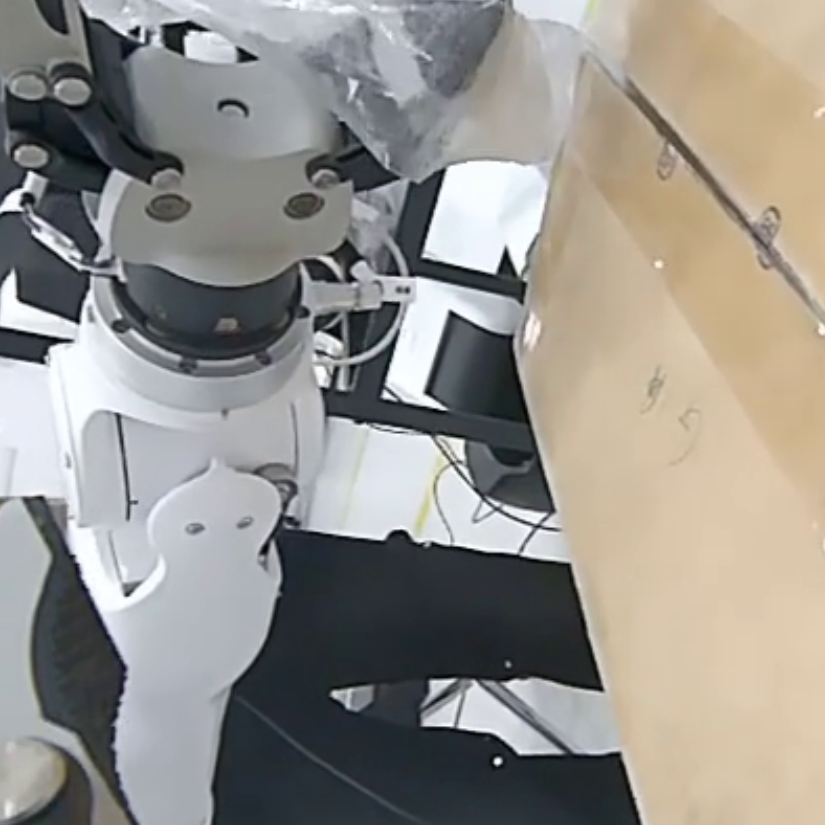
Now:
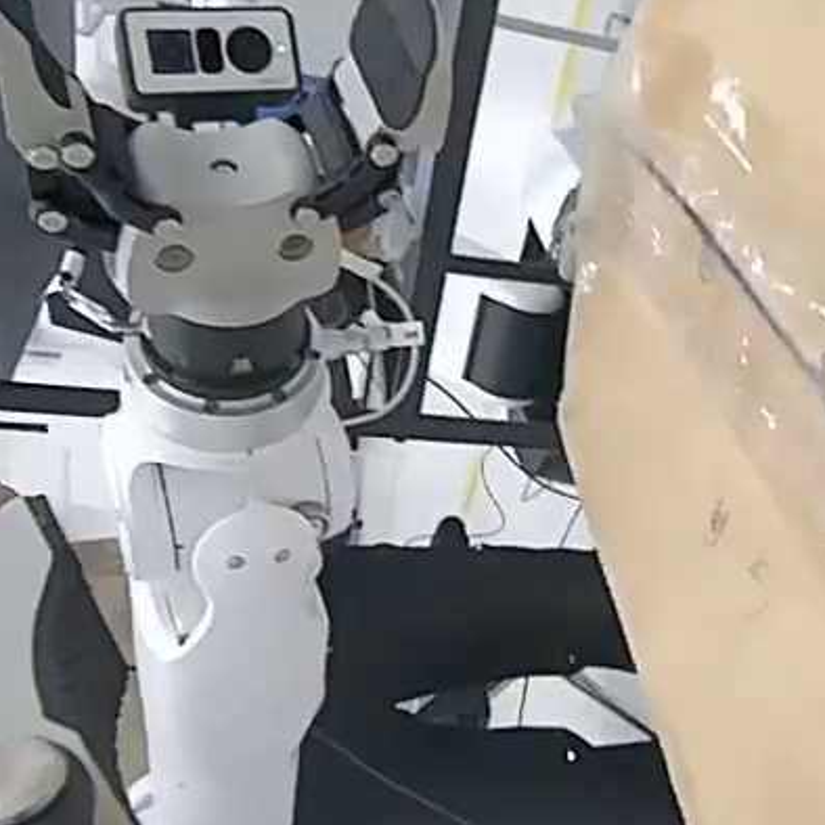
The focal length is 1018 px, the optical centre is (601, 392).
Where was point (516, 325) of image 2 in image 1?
[481, 345]
